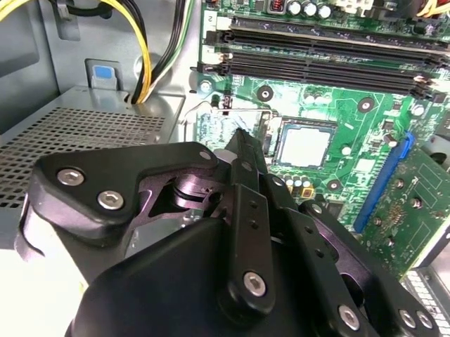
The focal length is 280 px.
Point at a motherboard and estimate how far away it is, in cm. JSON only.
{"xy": [336, 82], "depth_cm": 19.2}
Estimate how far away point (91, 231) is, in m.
0.069
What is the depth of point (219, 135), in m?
0.223
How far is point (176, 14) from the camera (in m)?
0.174
